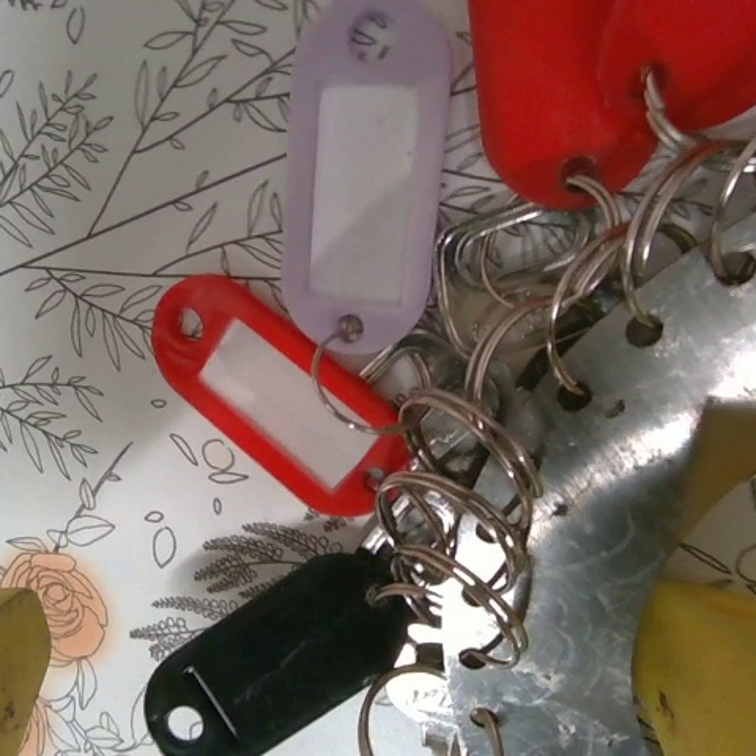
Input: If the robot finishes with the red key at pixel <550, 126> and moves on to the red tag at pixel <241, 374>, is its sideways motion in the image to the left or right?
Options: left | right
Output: left
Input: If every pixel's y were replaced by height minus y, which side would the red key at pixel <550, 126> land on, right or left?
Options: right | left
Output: right
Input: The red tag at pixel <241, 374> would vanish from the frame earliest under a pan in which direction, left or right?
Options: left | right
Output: right
